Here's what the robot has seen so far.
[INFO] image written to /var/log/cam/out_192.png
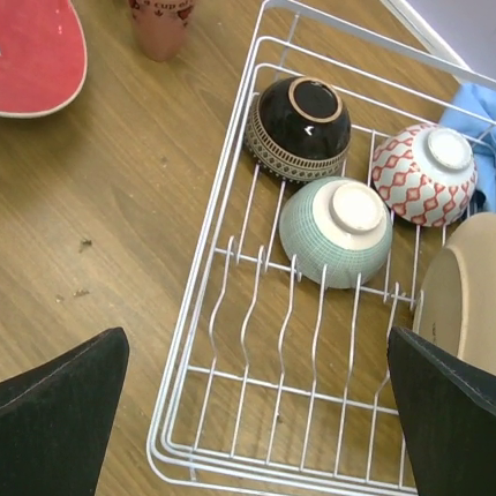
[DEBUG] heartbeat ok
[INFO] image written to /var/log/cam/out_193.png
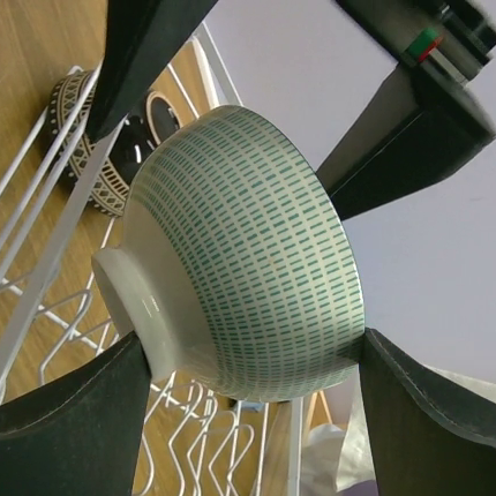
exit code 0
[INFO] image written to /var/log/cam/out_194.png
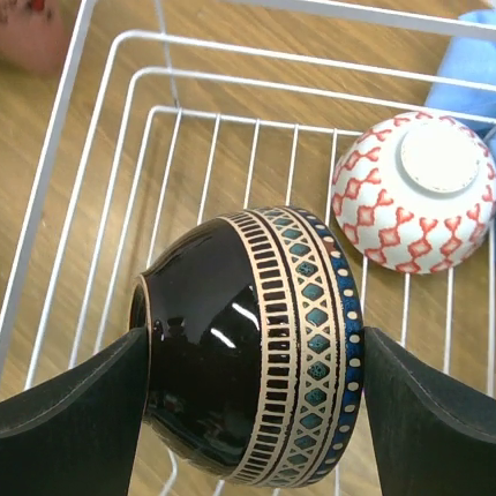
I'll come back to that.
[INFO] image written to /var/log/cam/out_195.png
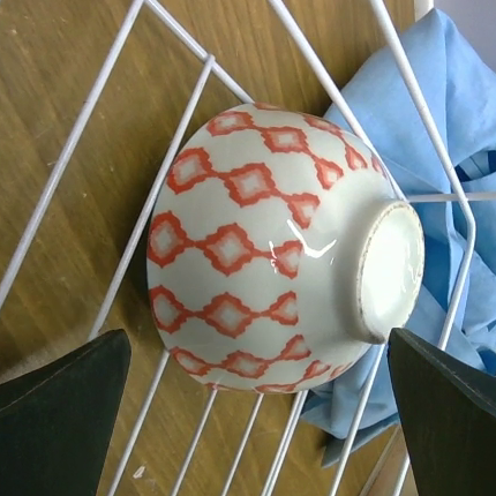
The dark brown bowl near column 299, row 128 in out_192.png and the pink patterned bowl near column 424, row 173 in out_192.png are 13.2 centimeters apart.
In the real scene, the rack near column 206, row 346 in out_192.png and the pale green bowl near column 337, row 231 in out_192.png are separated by 15.3 centimeters, point to point.
